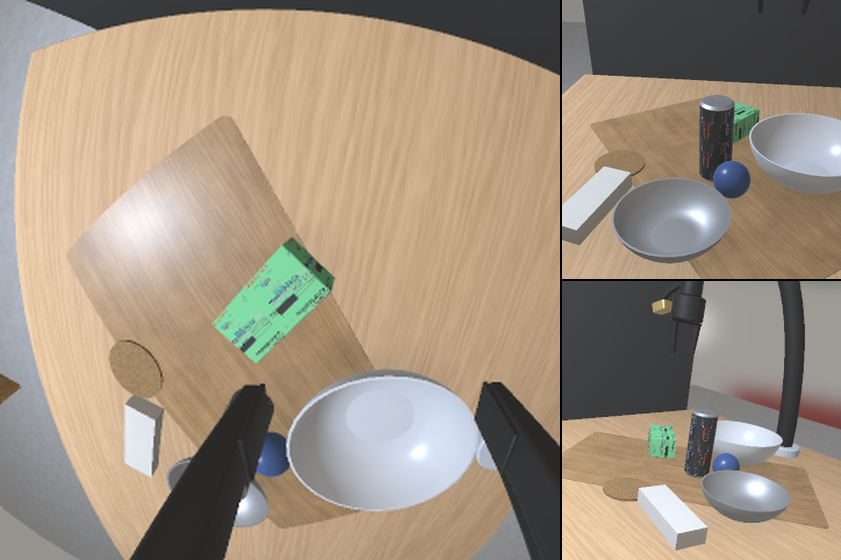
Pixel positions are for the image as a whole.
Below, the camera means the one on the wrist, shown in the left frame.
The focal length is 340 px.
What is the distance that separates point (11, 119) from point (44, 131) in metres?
1.662

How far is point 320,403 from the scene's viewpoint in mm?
339

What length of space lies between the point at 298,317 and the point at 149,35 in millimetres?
348

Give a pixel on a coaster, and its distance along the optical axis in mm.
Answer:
[135,369], 410 mm

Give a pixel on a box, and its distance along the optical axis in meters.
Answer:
[274,301], 0.296 meters

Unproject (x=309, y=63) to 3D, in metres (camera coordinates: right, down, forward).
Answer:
(0.019, -0.203, 0.274)

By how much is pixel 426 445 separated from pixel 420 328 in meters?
0.150

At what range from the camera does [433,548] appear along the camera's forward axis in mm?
424

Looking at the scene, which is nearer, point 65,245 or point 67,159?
point 67,159

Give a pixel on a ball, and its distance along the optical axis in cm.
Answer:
(272, 456), 34.7 cm

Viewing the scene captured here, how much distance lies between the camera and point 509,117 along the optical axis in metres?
0.243

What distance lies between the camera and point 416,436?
0.349 m

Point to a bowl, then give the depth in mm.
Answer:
(383,440), 363 mm

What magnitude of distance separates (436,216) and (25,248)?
54.1 centimetres

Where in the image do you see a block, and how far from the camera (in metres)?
(142, 435), 0.419 metres

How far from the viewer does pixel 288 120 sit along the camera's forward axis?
294mm

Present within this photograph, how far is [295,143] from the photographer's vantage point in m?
0.298

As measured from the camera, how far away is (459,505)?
0.381 meters

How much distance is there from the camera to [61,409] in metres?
0.493

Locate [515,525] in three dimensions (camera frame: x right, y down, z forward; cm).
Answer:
(144.9, 159.7, 137.6)
